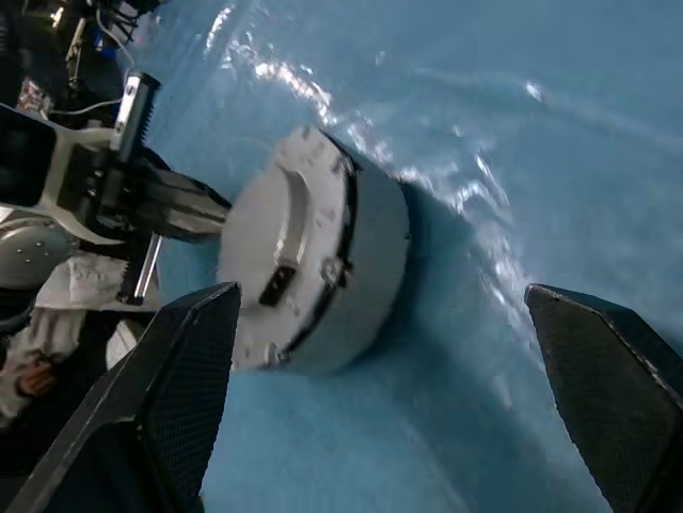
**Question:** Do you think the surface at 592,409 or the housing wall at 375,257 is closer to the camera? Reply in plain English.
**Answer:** From the camera's viewpoint, the closer of the surface at 592,409 and the housing wall at 375,257 is the surface at 592,409.

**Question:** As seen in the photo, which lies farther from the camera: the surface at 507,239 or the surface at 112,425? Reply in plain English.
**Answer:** Ranking the surface at 507,239 and the surface at 112,425 by depth, the farther comes out as the surface at 507,239.

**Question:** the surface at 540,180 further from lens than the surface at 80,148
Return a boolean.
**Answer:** false

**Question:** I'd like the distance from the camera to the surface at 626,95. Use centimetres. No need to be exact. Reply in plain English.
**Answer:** The surface at 626,95 has a depth from the camera of 12 cm.

